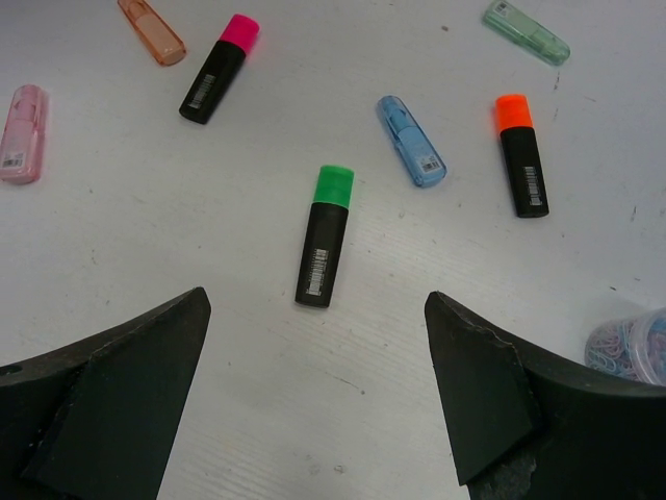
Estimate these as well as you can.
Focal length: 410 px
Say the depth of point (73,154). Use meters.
0.315

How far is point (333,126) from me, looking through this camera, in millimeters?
333

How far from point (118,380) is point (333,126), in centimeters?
28.2

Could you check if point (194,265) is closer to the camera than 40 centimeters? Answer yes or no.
yes

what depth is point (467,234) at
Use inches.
12.1

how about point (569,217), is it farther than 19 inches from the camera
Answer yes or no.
no

